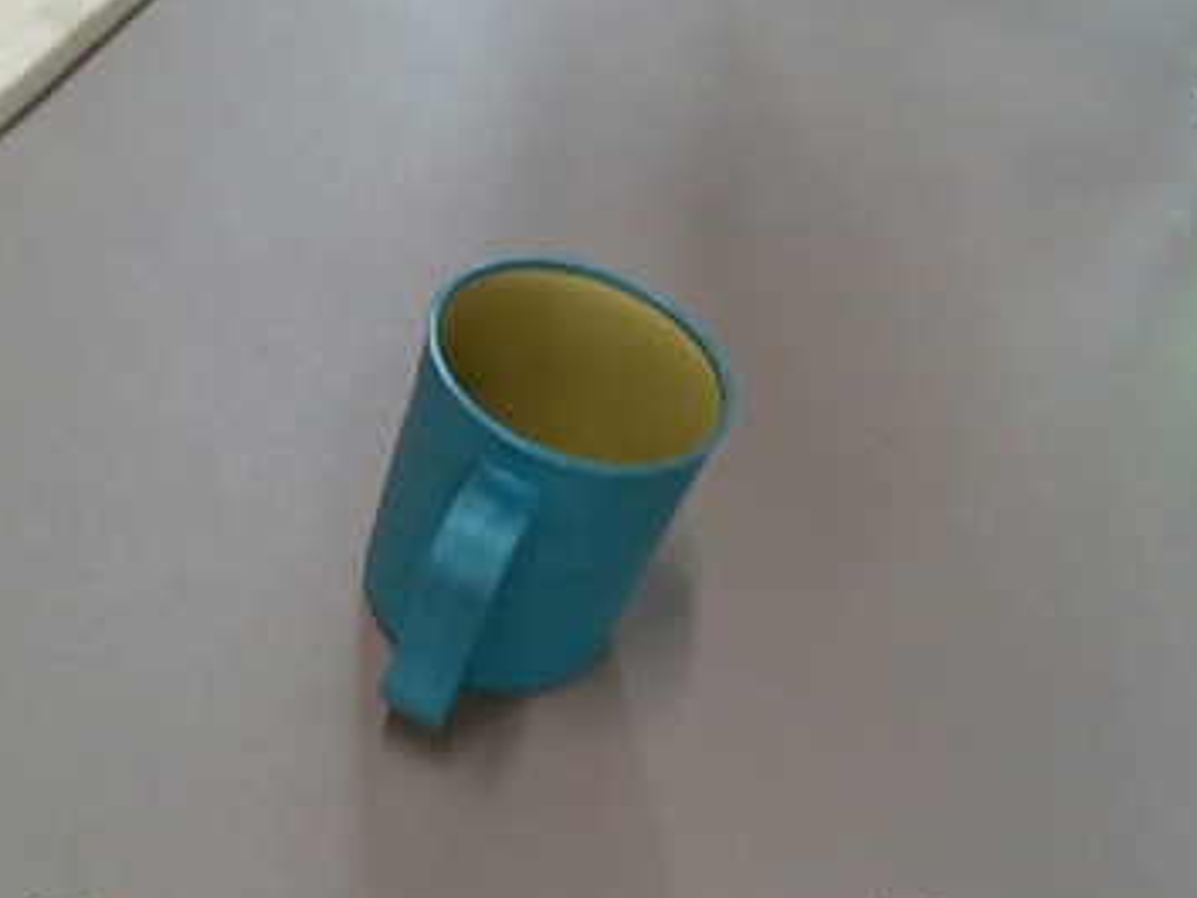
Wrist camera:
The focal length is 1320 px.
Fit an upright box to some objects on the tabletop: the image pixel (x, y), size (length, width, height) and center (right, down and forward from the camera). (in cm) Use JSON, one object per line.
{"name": "teal mug", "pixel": [557, 418], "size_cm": [10.4, 8.4, 9.3], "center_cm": [-2.5, 1.4, 36.0]}

